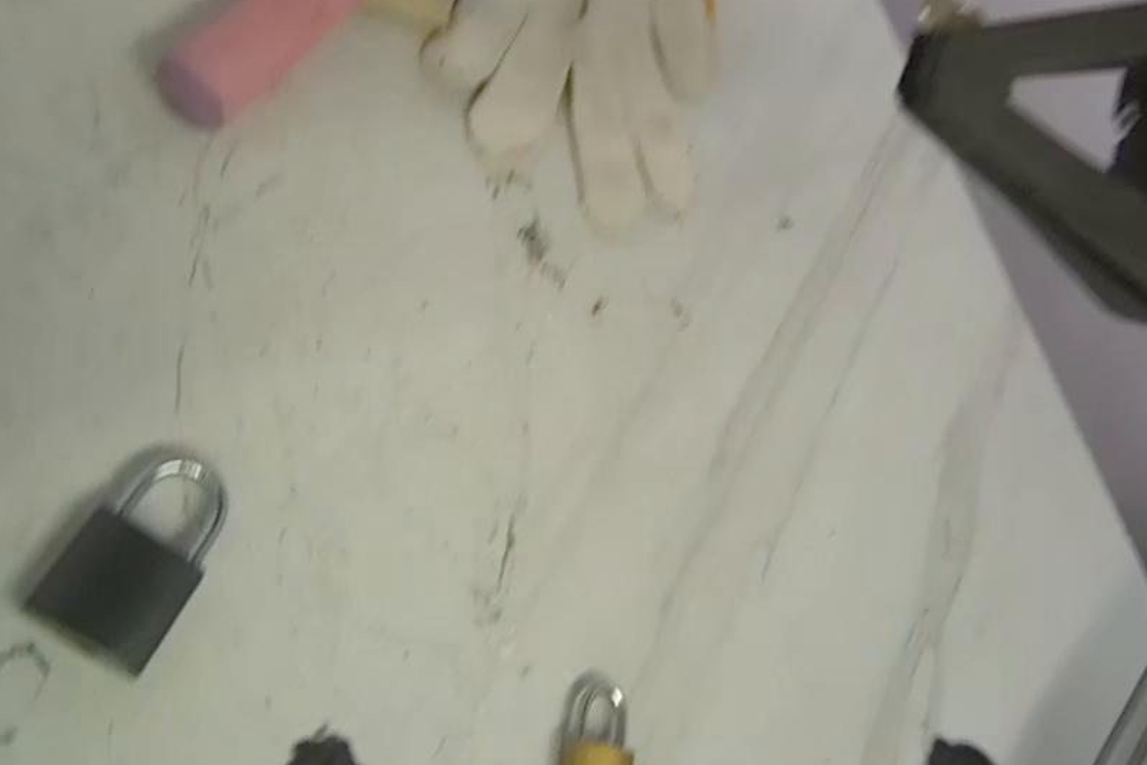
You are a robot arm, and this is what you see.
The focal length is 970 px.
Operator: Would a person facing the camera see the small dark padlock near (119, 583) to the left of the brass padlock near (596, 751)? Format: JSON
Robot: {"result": "no"}
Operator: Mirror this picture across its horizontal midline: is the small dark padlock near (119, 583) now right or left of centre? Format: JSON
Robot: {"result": "left"}
